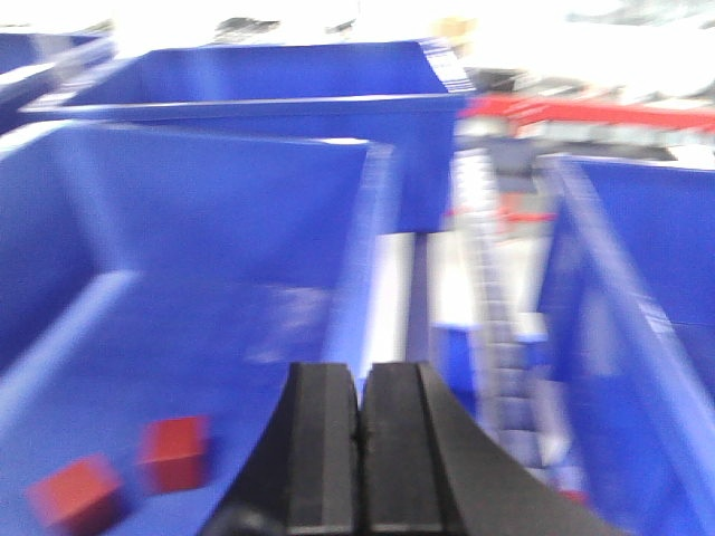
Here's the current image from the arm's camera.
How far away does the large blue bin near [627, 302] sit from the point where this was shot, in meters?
Roughly 0.340 meters.
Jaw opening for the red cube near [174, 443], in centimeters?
Roughly 4.2 centimeters.
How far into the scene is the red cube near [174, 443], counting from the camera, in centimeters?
Roughly 37.9 centimeters.
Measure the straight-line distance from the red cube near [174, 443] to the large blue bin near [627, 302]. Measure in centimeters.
Roughly 31.0 centimeters.
